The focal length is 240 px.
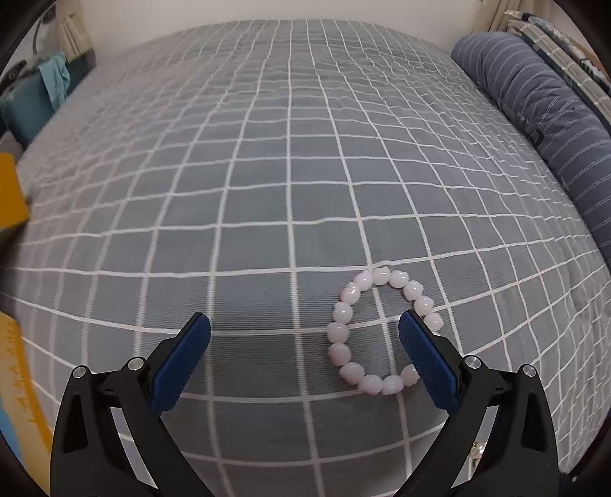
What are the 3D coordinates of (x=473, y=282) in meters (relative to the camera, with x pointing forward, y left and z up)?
(0.140, -0.125, -0.023)

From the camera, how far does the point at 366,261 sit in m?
0.145

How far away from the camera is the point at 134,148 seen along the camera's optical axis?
0.677 feet

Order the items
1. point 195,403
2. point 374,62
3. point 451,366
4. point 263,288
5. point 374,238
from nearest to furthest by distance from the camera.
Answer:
point 451,366 < point 195,403 < point 263,288 < point 374,238 < point 374,62

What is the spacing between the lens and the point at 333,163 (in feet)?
0.641

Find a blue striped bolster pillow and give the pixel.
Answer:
[550, 115]

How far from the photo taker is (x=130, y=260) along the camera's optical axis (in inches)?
5.27

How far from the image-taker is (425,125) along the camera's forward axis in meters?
0.265

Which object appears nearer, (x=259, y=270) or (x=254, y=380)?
(x=254, y=380)

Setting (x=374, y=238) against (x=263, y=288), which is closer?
(x=263, y=288)

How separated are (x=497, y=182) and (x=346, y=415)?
0.306 metres

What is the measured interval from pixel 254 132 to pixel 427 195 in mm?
179

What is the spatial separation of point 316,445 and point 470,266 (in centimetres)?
15.9

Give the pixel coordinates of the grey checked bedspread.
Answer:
[267, 172]

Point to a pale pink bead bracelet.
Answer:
[376, 329]

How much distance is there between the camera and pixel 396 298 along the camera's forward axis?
0.132 m

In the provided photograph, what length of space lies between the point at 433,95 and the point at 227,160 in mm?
441

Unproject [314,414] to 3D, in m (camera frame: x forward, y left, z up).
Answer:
(0.096, -0.005, -0.080)

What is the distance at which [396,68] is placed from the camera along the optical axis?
414mm

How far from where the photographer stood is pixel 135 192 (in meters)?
0.168
